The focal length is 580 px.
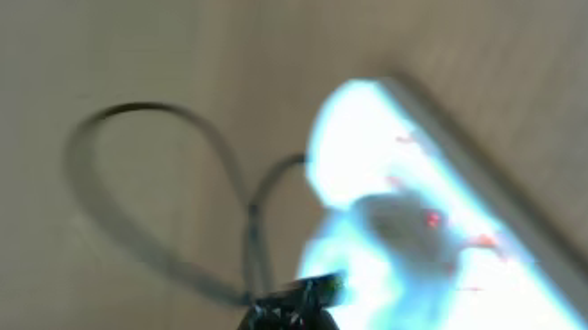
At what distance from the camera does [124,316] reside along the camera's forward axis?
796 millimetres

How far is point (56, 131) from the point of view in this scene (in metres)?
0.540

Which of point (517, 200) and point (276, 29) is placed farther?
point (276, 29)

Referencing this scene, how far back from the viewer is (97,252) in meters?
0.684

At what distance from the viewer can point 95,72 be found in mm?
510

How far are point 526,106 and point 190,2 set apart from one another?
359 millimetres

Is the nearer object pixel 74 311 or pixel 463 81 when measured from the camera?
pixel 463 81

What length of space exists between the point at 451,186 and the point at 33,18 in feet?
1.241

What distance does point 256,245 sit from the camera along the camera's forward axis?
459 mm

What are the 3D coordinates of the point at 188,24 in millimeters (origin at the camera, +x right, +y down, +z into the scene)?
(-94, -126, 509)

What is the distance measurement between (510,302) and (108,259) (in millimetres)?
589

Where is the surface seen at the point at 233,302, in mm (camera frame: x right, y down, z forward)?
(-54, 122, 527)

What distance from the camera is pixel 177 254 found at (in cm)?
69.3

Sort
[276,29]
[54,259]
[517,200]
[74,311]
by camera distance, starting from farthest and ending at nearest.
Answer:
[74,311], [54,259], [276,29], [517,200]

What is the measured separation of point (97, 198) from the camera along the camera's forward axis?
0.622 m

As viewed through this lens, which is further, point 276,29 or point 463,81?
point 276,29

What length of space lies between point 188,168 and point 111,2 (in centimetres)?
19.7

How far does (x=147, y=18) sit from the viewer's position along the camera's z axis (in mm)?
492

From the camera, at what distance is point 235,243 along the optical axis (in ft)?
1.650

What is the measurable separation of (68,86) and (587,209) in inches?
17.53

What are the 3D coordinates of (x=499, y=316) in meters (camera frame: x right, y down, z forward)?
(0.068, 0.050, 0.194)

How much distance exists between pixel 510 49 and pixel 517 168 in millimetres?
44

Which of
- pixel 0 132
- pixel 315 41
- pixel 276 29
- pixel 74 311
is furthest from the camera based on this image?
pixel 74 311
